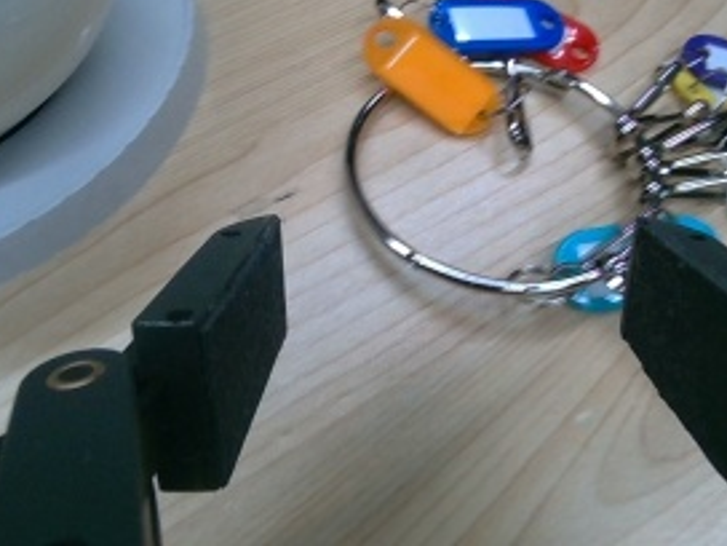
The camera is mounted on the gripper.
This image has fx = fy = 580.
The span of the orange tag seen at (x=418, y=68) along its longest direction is 5cm.
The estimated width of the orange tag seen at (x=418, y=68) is 2cm.
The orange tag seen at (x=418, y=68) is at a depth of 18cm.
